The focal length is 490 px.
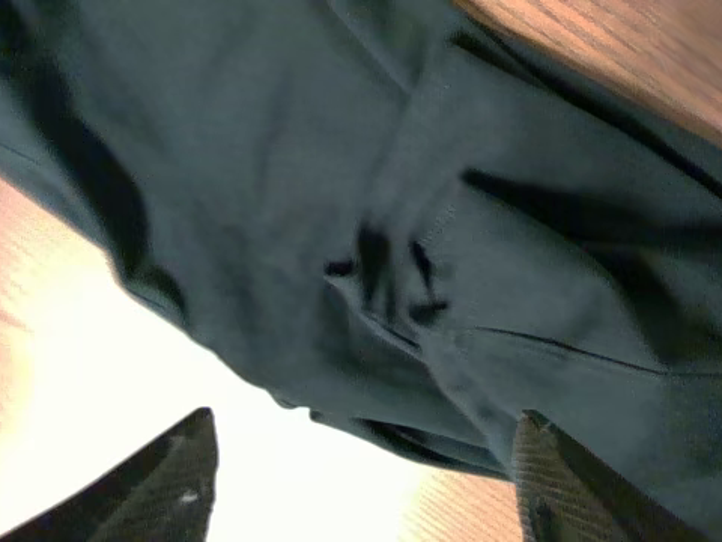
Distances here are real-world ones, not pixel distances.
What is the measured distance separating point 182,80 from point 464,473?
244mm

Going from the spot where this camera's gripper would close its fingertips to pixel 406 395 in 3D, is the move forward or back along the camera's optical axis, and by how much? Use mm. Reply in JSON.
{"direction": "forward", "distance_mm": 133}

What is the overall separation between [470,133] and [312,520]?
9.08 inches

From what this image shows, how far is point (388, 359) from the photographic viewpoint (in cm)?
23.0

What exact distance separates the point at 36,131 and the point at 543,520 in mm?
269

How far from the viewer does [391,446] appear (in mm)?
248

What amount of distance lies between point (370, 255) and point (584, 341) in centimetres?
9.6

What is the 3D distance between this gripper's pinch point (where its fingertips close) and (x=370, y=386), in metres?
0.13

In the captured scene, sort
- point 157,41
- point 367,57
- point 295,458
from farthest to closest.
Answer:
point 295,458 > point 157,41 > point 367,57

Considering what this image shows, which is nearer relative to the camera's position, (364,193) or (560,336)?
(560,336)

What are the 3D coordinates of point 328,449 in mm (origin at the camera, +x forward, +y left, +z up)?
(270, 18, -99)

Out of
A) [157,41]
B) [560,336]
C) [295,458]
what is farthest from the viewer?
[295,458]

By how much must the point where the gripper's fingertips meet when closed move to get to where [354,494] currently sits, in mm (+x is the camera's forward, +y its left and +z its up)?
(179, 5, -91)

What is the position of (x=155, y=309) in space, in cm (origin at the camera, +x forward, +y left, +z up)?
(25.1, 10.5, -2.0)

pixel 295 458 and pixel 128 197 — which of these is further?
pixel 295 458

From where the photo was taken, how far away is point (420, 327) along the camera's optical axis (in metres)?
0.22

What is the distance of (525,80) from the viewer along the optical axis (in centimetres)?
19.5

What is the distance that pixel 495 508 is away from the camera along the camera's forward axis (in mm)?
257

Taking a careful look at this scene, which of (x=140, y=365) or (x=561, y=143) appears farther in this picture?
(x=140, y=365)

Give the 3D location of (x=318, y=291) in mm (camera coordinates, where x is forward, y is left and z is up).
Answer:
(237, 21, -10)

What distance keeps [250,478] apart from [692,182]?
26.9cm

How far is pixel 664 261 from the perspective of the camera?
0.19 meters

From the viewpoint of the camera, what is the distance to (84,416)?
0.998 feet

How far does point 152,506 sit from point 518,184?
0.18m

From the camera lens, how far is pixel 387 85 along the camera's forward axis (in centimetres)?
21.3

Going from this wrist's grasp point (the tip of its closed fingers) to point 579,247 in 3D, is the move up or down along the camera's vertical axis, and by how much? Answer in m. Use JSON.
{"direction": "up", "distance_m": 0.044}

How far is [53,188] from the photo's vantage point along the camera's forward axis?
249mm
